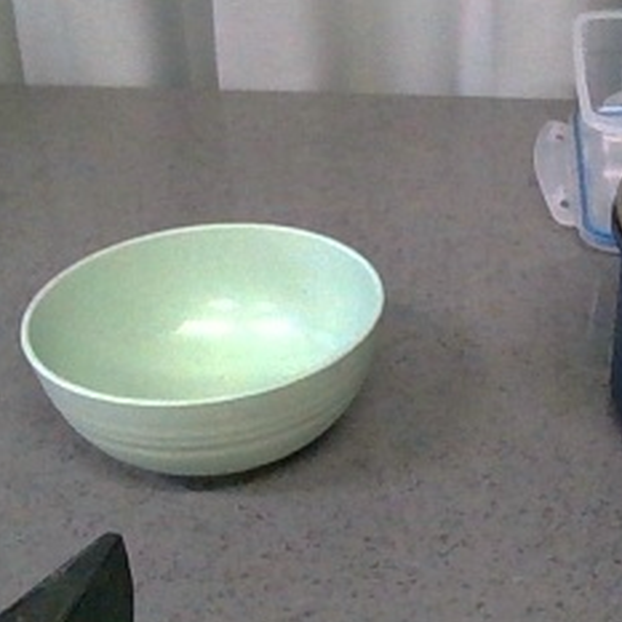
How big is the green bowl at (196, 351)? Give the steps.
Actual span ≈ 12.4 cm
Opposite edges: (25, 349), (372, 349)
Apparent span = 372 - 25 = 347 px
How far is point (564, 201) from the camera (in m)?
0.605
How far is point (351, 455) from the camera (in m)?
0.415
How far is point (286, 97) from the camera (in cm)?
77.2
